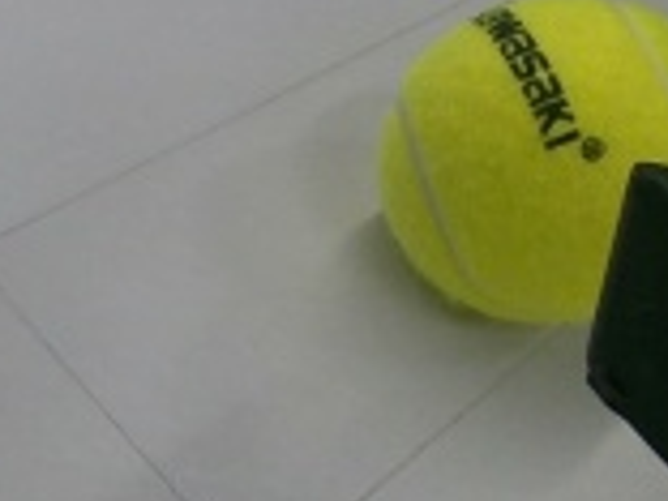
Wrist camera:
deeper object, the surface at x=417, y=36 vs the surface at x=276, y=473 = surface at x=417, y=36
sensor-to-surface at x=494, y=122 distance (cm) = 17.8
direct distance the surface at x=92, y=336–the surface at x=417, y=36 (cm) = 14.6
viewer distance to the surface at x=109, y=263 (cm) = 19.6
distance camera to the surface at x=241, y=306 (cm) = 19.9
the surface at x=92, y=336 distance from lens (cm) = 18.3
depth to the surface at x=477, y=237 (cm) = 18.3
